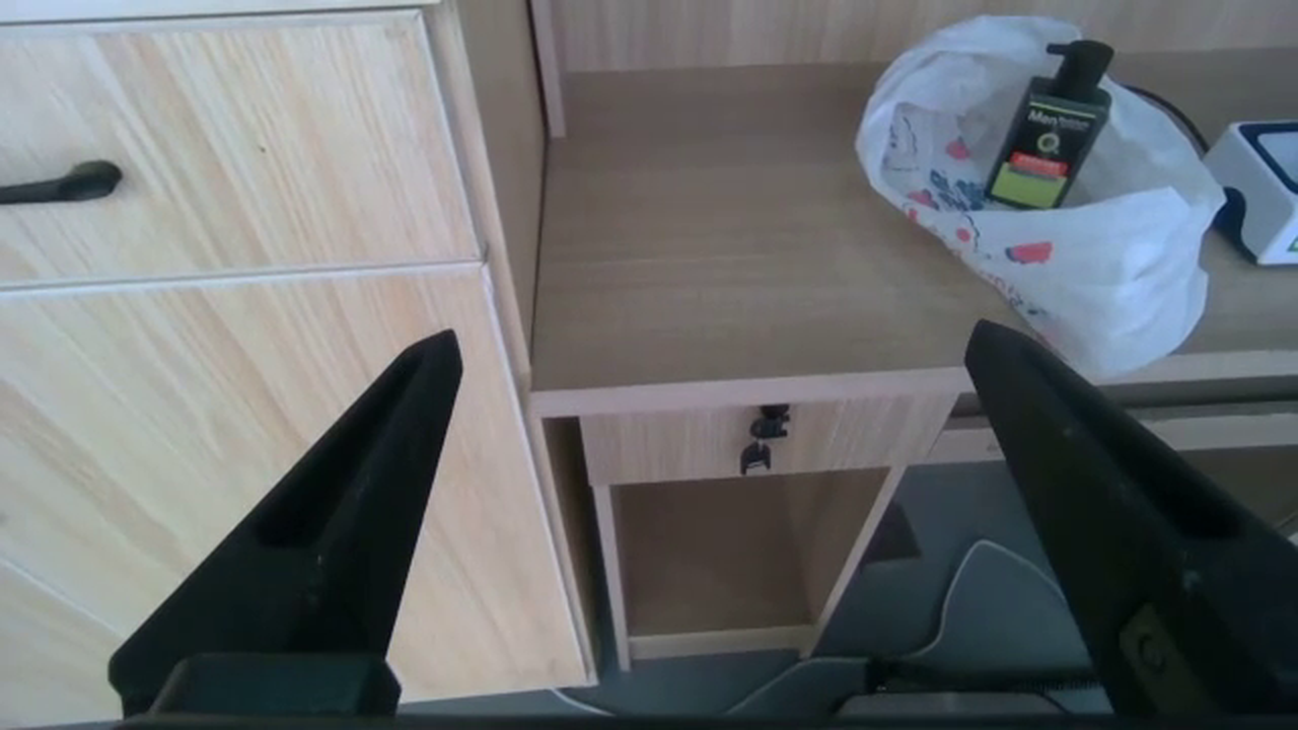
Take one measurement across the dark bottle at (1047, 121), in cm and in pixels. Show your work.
True span ≈ 6.4 cm
Edges: (1018, 108), (1092, 141)
Span in the image = √((1092 − 1018)² + (141 − 108)²) = 81 px
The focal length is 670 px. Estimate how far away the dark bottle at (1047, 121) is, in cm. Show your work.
Depth = focal length × true span / span in the image = 670 × 6.4 / 81 = 52.9 cm
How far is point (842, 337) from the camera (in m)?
0.490
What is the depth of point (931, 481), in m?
1.204
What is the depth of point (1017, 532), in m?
1.147
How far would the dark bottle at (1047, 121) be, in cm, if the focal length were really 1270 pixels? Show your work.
Depth = focal length × true span / span in the image = 1270 × 6.4 / 81 = 100.3 cm
